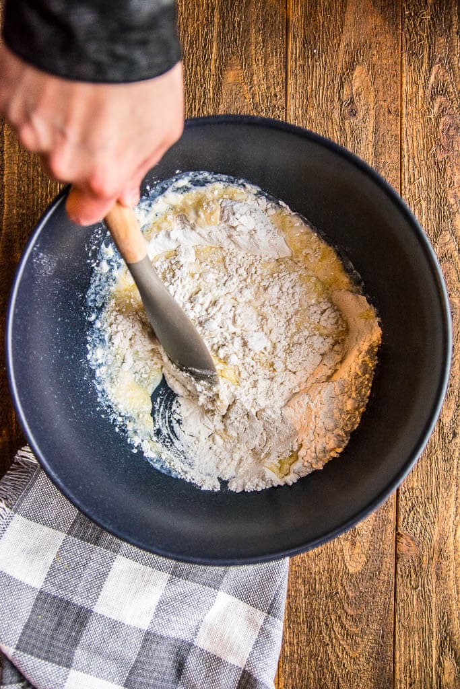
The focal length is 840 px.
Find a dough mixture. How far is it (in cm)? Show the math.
Location: (246, 333)
Endpoints: (176, 178), (289, 482)
Size in the image = sqrt((289 - 176)^2 + (482 - 178)^2) = 324 px
True size: about 22.8 cm
Depth = focal length * true size / size in the image = 840 * 22.8 / 324 = 59.1 cm
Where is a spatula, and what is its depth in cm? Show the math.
Location: (159, 299)
Endpoints: (111, 208), (211, 383)
Size in the image = sqrt((211 - 111)^2 + (383 - 208)^2) = 202 px
True size: about 13.0 cm
Depth = focal length * true size / size in the image = 840 * 13.0 / 202 = 54.1 cm
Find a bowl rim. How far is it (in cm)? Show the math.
Location: (411, 455)
Endpoints: (60, 490), (422, 231)
Size in the image = sqrt((422 - 60)^2 + (490 - 231)^2) = 445 px
True size: about 28.5 cm
Depth = focal length * true size / size in the image = 840 * 28.5 / 445 = 53.8 cm
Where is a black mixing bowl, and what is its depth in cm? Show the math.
Location: (269, 509)
Endpoints: (52, 478), (424, 237)
Size in the image = sqrt((424 - 52)^2 + (478 - 237)^2) = 443 px
True size: about 29.6 cm
Depth = focal length * true size / size in the image = 840 * 29.6 / 443 = 56.1 cm
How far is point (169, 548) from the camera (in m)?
0.545
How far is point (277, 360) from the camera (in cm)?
58.7
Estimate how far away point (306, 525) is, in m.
0.554
